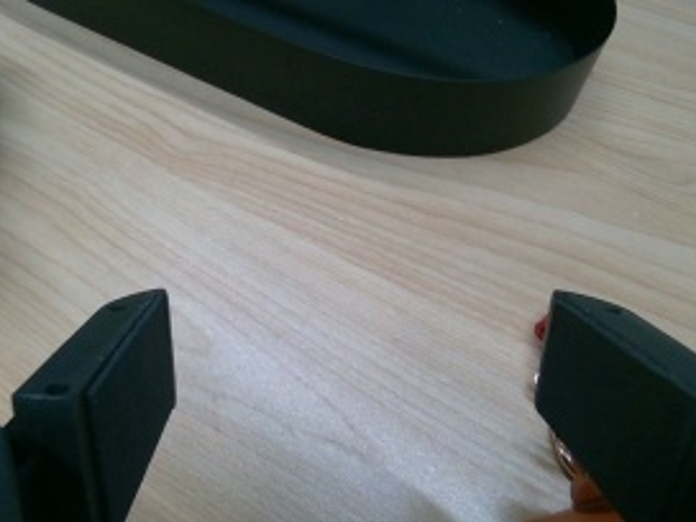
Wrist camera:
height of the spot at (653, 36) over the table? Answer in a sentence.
Measured up from the table, the spot at (653, 36) is at 0.000 metres.

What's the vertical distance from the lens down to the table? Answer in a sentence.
The lens's height over the table is 0.122 metres.

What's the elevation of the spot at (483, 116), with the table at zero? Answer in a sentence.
Relative to the table, the height of the spot at (483, 116) is 0.017 metres.

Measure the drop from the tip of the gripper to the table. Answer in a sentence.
To bring its tips level with the table, the hand must descend 0.029 metres.

